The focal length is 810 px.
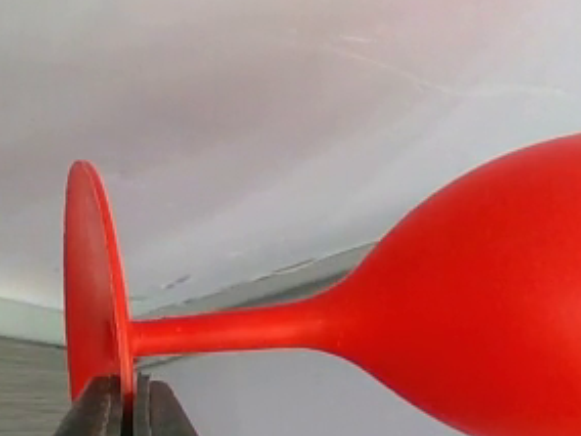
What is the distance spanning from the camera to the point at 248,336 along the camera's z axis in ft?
0.580

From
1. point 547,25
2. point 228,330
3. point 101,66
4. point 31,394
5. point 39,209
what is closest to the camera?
point 228,330

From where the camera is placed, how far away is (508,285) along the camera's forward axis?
0.173 metres

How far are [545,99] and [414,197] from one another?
0.092 meters

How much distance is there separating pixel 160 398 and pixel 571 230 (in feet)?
0.312

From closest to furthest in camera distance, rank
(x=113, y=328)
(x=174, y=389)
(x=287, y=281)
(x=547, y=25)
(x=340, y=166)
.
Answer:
(x=113, y=328) < (x=547, y=25) < (x=340, y=166) < (x=287, y=281) < (x=174, y=389)

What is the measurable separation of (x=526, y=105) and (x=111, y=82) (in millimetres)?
174

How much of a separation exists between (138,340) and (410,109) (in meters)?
0.190

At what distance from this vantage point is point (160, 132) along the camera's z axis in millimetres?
298

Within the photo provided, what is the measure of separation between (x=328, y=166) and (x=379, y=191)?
0.048 m

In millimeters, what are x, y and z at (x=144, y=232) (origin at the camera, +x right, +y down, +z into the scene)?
(-70, 7, 384)

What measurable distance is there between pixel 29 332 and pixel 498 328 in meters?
0.320

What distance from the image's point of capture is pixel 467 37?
289 mm

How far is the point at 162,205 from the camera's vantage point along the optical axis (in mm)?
359

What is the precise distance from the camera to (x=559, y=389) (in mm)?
170

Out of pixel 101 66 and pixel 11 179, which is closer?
pixel 101 66

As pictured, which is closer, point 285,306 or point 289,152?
point 285,306

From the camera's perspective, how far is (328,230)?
1.435 feet

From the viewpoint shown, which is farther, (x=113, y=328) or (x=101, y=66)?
(x=101, y=66)

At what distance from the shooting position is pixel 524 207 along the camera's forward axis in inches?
7.18

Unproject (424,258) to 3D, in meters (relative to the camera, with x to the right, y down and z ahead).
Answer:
(0.028, 0.009, 0.183)

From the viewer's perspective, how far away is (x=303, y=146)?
1.109 feet

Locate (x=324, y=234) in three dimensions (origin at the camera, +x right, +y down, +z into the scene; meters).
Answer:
(0.017, 0.009, 0.443)
